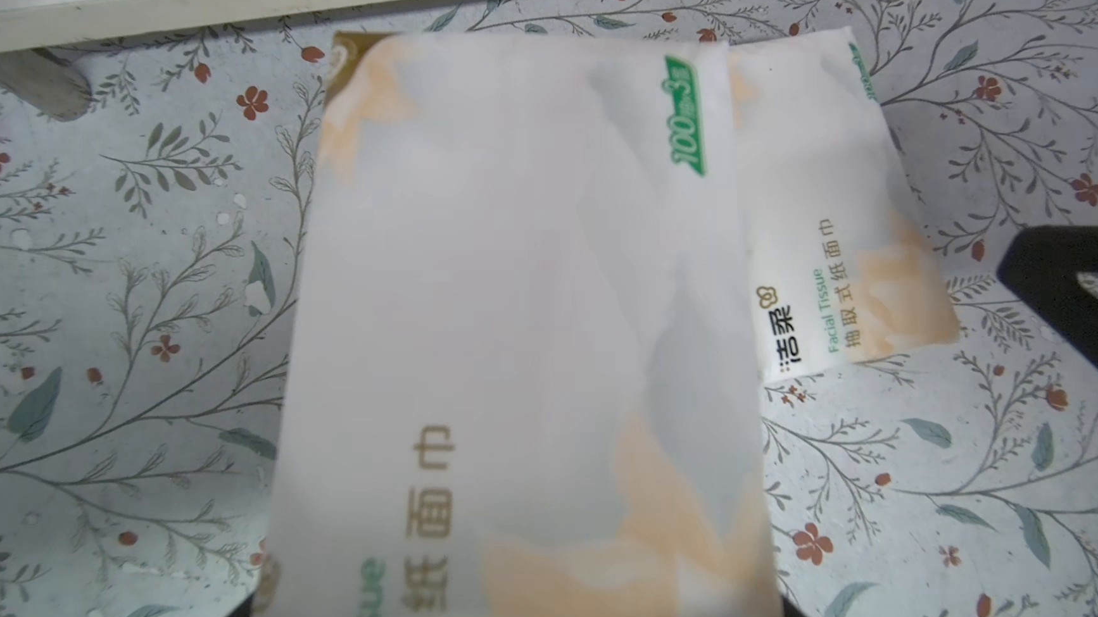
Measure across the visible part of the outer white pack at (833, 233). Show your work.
True size ≈ 12.6 cm
Opposite edges: (789, 39), (862, 360)
Apparent size = sqrt((862 - 789)^2 + (360 - 39)^2) = 329 px
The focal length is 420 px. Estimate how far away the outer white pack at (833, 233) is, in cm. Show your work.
Distance from the camera = focal length * true size / apparent size = 420 * 12.6 / 329 = 16.1 cm
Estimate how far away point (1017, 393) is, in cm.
21.6
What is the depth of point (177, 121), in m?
0.22
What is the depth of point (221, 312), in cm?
20.4
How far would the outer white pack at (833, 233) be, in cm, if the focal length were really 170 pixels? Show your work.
Distance from the camera = focal length * true size / apparent size = 170 * 12.6 / 329 = 6.5 cm
